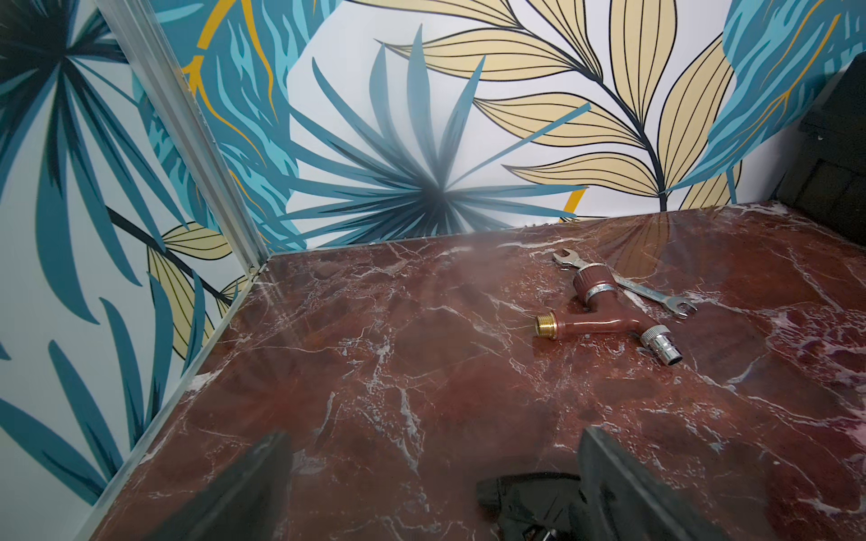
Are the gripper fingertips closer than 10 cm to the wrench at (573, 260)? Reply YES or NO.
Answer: NO
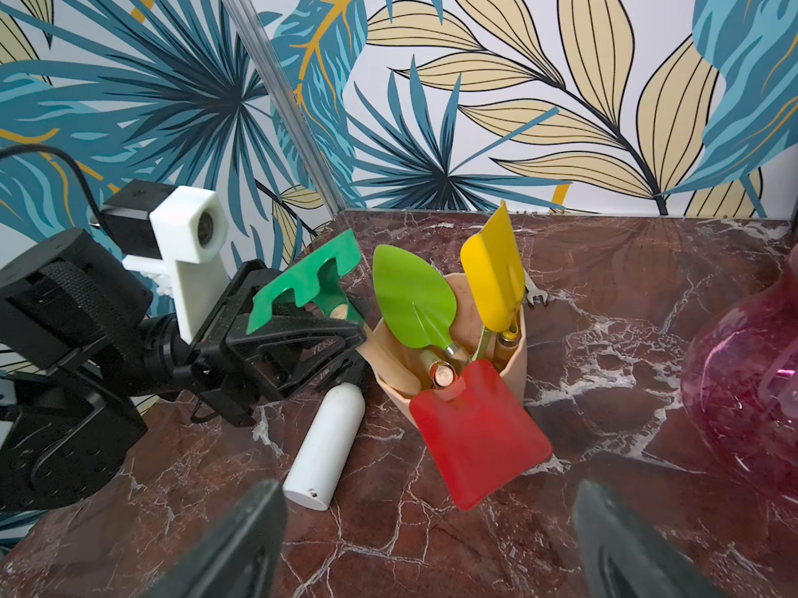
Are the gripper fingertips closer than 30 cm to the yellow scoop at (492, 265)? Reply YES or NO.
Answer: YES
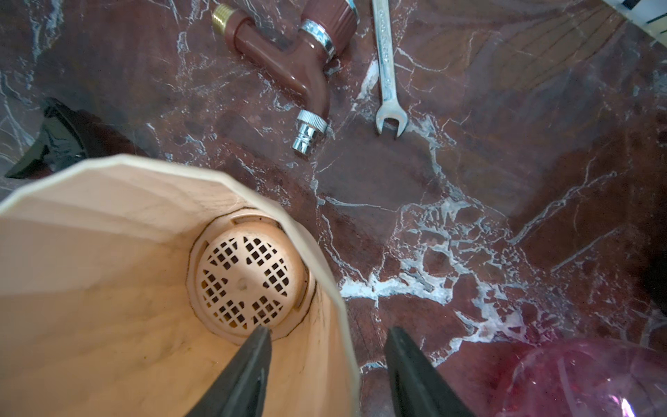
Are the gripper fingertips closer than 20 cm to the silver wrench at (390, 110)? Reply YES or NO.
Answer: YES
